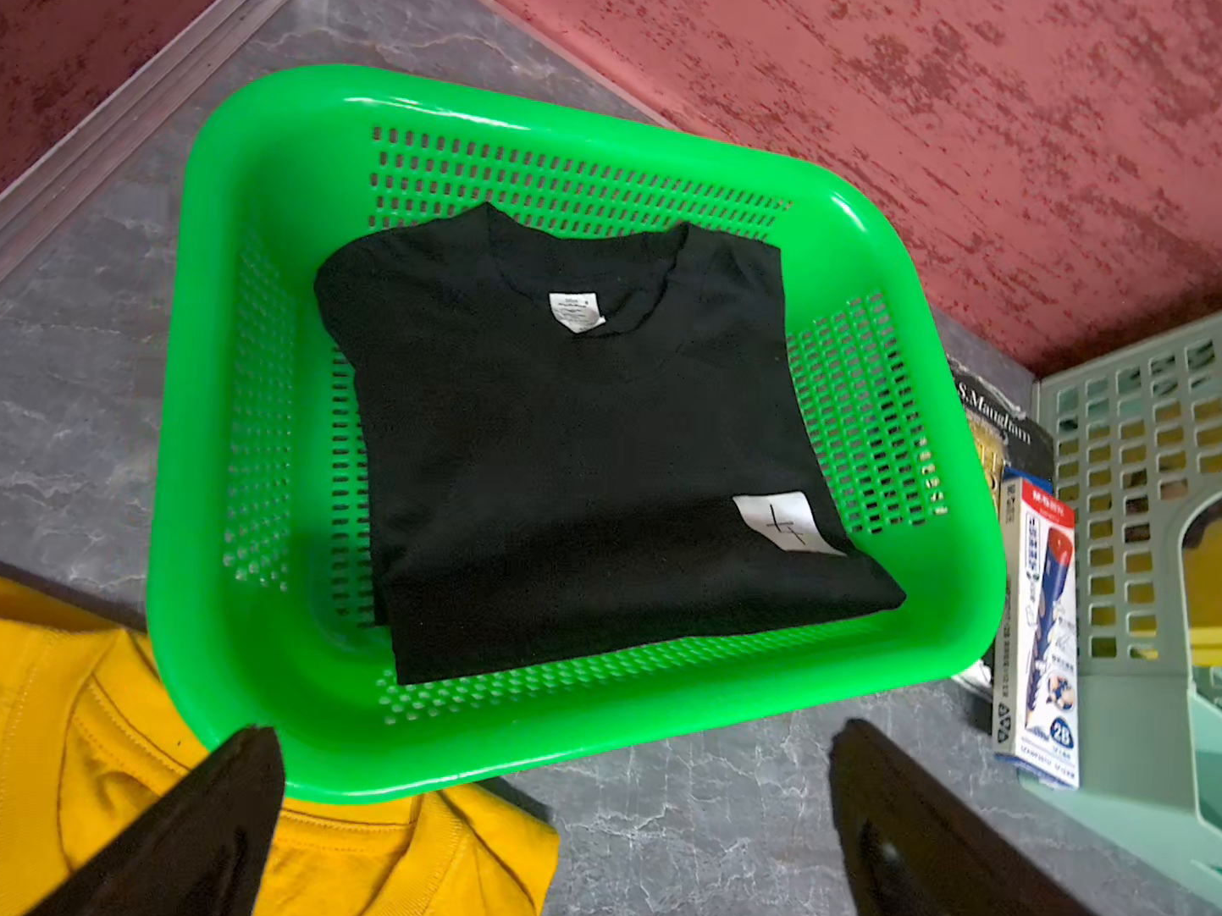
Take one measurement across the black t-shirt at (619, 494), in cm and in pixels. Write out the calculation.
Actual size ≈ 21.5 cm
Edges: (571, 239), (647, 641)
Size in the image = √((647 − 571)² + (641 − 239)²) = 409 px
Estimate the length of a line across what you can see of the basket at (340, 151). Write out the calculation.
Actual size ≈ 26.9 cm
Edges: (466, 88), (611, 748)
Size in the image = √((611 − 466)² + (748 − 88)²) = 676 px
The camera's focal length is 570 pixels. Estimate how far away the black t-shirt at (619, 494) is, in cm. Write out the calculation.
Distance = focal length × actual size / size in the image = 570 × 21.5 / 409 = 30.0 cm
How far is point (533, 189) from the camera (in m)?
0.306
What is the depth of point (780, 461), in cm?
35.3
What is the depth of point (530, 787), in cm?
27.5
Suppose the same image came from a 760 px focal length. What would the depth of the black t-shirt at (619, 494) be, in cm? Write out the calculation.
Distance = focal length × actual size / size in the image = 760 × 21.5 / 409 = 40.0 cm
